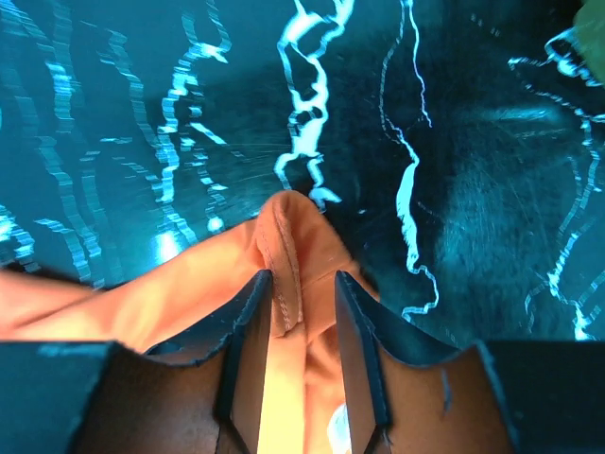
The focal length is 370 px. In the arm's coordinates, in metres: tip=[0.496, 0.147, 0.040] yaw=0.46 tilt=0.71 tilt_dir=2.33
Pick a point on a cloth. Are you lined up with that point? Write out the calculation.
Cloth: at (290, 240)
Going straight down, the gripper lands at: (310, 268)
Gap right in the image ≈ -0.008 m
Gap up in the image ≈ 0.013 m
Image right, in the arm's axes = (cos(yaw), sin(yaw)) = (cos(0.46), sin(0.46)) = (0.896, 0.444)
Image up, in the arm's axes = (-sin(yaw), cos(yaw)) = (-0.444, 0.896)
Move = gap right × image right + gap up × image up = -0.008 × (0.896, 0.444) + 0.013 × (-0.444, 0.896) = (-0.013, 0.008) m
Goal = tip + move = (0.496, 0.147) + (-0.013, 0.008) = (0.483, 0.155) m
Distance to move = √((-0.013)² + 0.008²) = 0.015 m
Lined up (within 0.02 m)? 0.015 < 0.02, so yes
